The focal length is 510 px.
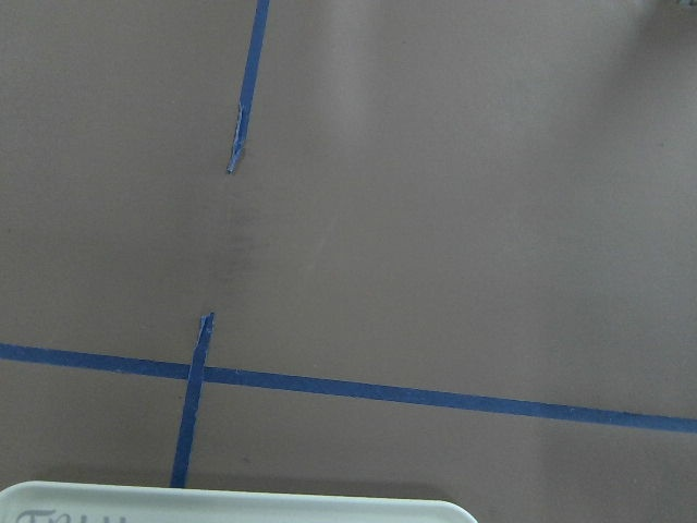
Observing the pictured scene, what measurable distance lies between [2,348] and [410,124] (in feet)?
1.074

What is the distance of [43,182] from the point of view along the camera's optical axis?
35.9 centimetres

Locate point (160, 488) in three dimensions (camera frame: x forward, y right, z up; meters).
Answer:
(0.308, -0.115, -0.136)

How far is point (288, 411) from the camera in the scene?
0.335 m

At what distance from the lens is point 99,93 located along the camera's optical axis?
15.02 inches

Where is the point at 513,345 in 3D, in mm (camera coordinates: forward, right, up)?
(362, 118, -58)

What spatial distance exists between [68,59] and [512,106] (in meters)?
0.351

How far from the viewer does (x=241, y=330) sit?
346 mm

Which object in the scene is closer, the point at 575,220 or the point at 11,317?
the point at 11,317

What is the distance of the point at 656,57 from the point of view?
444 millimetres

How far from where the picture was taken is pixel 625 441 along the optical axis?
352 millimetres

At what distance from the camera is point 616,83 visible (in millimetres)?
432

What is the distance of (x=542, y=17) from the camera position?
44.2 cm

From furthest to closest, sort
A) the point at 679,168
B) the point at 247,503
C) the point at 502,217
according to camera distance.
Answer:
the point at 679,168, the point at 502,217, the point at 247,503

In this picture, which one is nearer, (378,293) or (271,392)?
(271,392)

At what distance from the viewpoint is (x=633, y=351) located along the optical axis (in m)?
0.370

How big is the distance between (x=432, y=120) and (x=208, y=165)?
17.8 cm

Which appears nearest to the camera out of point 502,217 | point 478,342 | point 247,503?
point 247,503

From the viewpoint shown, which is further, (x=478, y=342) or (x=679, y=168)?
(x=679, y=168)

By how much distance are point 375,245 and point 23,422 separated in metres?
0.257

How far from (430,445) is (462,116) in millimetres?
253

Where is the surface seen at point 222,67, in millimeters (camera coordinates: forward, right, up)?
(398, -99, 155)

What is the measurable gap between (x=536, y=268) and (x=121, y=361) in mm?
300
